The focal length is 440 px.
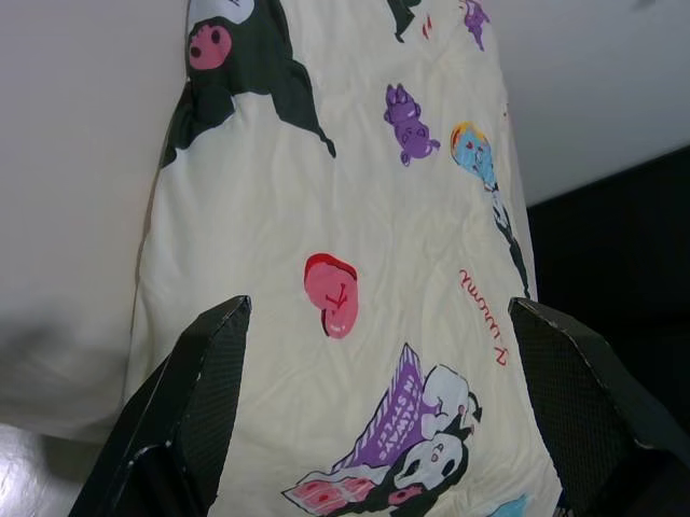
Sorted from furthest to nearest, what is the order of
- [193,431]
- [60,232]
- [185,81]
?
[185,81] > [60,232] > [193,431]

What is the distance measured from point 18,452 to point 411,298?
0.543 meters

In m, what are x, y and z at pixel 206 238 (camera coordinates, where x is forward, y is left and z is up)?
(0.296, 0.099, 0.006)

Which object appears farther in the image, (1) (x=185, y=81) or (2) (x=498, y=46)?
(2) (x=498, y=46)

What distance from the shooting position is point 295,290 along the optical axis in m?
0.343

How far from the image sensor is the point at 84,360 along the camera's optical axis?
269mm

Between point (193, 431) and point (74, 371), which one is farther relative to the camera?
point (74, 371)

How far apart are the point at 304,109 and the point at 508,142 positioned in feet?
1.946

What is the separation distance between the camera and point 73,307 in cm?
25.4

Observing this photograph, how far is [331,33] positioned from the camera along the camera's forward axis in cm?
47.3

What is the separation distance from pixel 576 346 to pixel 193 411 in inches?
2.84

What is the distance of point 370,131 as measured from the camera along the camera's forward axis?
49.2cm

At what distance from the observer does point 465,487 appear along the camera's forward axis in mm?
527

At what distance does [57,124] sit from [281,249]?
0.173 meters

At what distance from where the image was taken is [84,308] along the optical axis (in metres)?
0.257

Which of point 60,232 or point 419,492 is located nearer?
point 60,232

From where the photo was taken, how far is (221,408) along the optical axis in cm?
8.8

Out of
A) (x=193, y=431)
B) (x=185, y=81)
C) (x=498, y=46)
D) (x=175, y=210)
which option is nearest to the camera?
(x=193, y=431)

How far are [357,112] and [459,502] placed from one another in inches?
19.89

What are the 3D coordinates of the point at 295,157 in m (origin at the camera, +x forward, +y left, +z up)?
(0.374, 0.046, 0.079)

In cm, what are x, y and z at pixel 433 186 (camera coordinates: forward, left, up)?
(57.6, -11.7, 8.2)

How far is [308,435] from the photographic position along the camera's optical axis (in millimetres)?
332

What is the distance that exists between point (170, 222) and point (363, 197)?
0.704 ft
